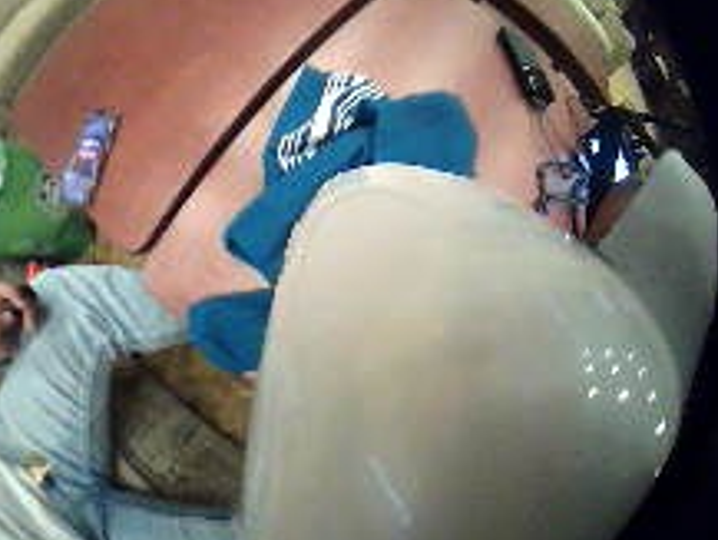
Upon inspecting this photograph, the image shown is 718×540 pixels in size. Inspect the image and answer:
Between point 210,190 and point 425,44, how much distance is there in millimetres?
367

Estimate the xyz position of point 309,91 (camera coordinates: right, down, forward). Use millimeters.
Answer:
(-47, -216, 264)

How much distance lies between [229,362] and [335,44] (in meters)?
0.442

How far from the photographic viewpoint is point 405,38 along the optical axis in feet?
0.945

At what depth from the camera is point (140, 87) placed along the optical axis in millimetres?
250

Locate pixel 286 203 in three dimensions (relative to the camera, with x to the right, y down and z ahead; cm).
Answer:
(-7.3, -6.9, 25.3)

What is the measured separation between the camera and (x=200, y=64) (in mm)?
260

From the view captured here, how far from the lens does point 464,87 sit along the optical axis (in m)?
0.297

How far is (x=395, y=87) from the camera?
28.6 cm

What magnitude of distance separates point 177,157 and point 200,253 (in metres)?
0.142

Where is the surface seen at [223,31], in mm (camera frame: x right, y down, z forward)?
(-183, -381, 260)

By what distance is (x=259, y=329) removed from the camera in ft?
0.874

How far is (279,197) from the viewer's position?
0.252 m

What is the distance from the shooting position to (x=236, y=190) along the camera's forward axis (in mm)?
279

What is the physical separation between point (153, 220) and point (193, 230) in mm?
67

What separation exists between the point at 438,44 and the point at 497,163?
0.191 m

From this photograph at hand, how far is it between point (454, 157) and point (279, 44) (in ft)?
0.929

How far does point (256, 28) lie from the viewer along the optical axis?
0.867 feet
